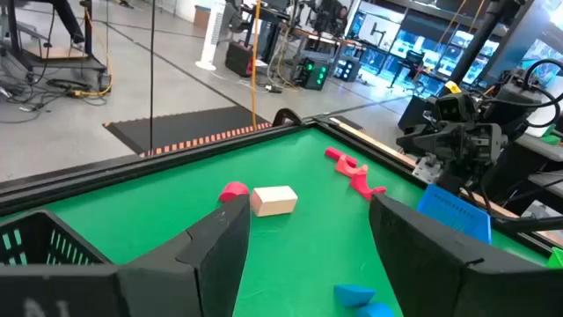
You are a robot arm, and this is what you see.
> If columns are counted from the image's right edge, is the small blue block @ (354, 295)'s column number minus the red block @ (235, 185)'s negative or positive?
negative
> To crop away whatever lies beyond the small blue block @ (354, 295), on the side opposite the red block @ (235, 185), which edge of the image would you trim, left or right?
right
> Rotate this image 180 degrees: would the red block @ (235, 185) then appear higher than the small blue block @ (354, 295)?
no
